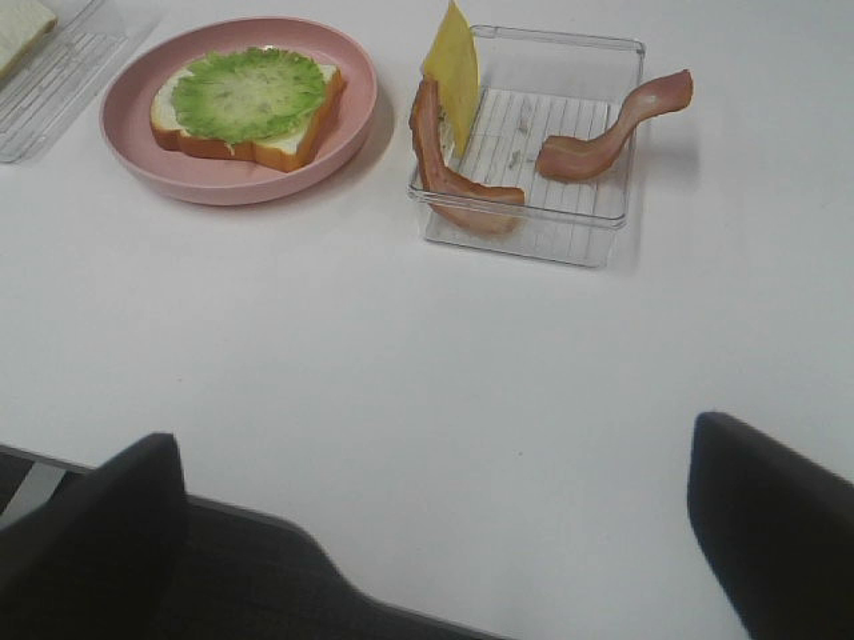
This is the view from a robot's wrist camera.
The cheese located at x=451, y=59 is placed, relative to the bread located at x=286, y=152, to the right in this shot.
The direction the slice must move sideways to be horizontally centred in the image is right.
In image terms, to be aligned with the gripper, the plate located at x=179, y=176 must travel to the right.
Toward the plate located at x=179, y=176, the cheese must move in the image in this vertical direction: down.
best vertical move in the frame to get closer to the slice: up
